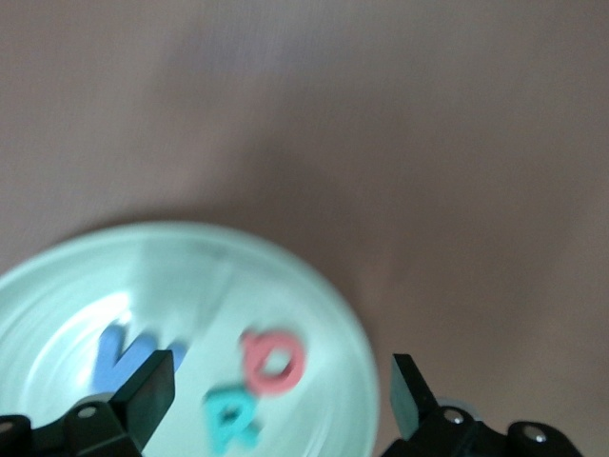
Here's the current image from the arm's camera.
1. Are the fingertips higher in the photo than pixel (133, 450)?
yes
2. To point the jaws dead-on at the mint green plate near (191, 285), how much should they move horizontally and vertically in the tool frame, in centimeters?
left by 4.4 centimeters and up by 3.7 centimeters
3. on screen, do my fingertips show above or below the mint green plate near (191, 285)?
below
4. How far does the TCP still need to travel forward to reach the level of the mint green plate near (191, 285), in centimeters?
1.2 centimeters
